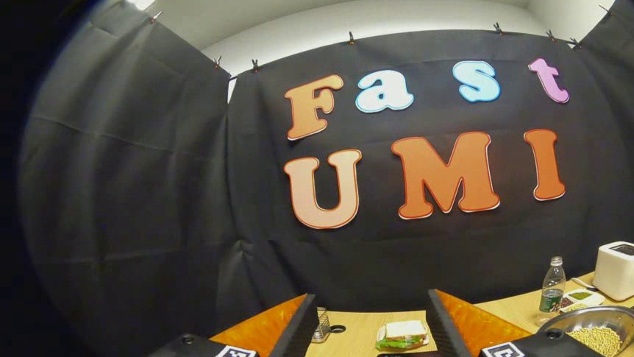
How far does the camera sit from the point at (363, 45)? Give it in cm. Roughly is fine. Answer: 103
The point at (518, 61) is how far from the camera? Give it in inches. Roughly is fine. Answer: 25
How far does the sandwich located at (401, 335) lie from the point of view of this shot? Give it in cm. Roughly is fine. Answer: 41
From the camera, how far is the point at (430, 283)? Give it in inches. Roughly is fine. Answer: 26
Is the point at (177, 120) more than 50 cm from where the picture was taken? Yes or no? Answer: Yes.
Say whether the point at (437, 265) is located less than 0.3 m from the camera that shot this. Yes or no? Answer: No.
